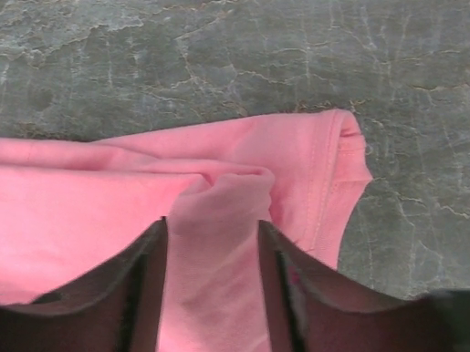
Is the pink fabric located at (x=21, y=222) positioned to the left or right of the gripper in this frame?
Left.
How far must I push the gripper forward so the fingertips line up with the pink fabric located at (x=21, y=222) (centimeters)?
Approximately 1.6 centimeters.
